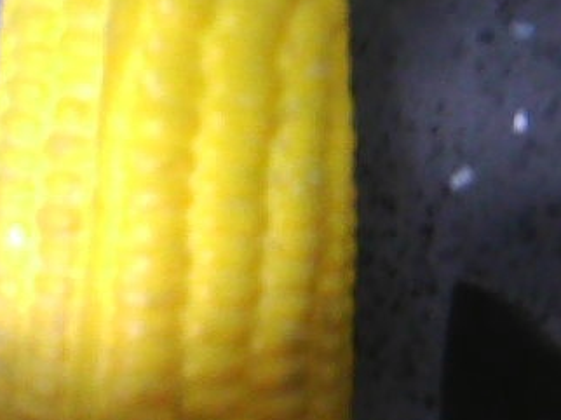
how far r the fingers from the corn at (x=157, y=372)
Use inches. about 1.0 in
